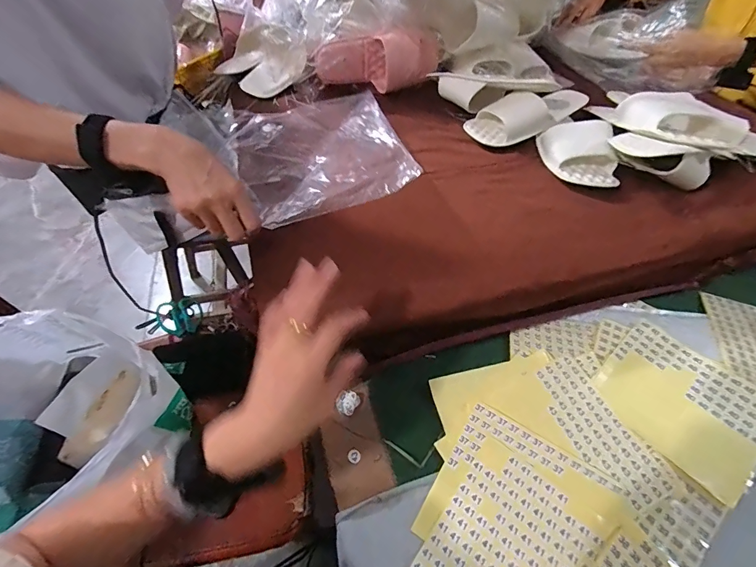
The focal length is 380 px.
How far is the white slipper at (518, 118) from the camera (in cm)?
62.7
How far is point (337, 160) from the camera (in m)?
0.508
